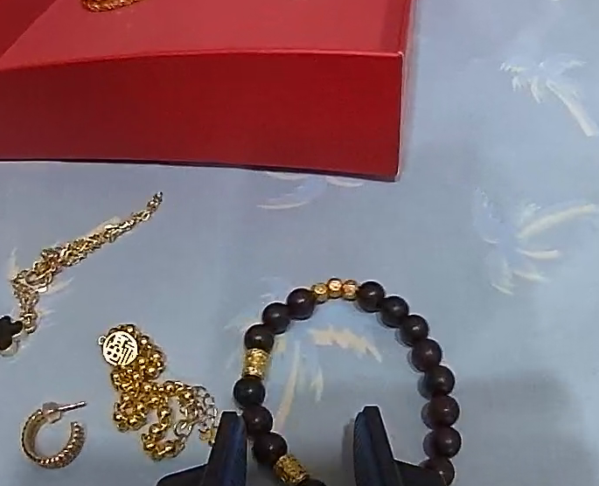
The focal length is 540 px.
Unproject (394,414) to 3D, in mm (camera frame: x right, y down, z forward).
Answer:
(24, 42, 127)

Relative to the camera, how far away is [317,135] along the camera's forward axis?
173mm

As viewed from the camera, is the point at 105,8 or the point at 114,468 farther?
the point at 105,8

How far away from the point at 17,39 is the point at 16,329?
22.9 centimetres

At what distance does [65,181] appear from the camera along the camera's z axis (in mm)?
199

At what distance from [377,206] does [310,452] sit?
0.085m

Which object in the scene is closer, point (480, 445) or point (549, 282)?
point (480, 445)

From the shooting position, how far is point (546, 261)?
0.509ft

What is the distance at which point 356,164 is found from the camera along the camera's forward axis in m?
0.181

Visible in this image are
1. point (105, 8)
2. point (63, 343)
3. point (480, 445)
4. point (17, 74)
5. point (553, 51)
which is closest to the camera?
point (480, 445)

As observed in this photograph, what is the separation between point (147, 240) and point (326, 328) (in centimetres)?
6.9

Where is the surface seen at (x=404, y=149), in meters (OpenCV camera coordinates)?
(0.038, -0.034, 0.194)

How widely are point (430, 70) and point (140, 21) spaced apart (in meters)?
0.161

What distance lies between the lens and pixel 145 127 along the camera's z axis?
0.184 meters

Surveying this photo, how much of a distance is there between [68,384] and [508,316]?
12.6 centimetres

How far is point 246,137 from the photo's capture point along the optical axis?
18.0 centimetres

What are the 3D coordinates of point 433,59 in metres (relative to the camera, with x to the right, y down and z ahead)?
(0.059, -0.084, 0.229)

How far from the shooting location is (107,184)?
7.68 inches

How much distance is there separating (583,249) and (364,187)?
76 mm

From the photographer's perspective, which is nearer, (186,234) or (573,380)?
(573,380)

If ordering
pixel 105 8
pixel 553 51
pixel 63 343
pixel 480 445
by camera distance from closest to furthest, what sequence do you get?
pixel 480 445
pixel 63 343
pixel 553 51
pixel 105 8

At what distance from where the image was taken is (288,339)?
0.474ft

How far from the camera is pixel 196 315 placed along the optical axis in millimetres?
152
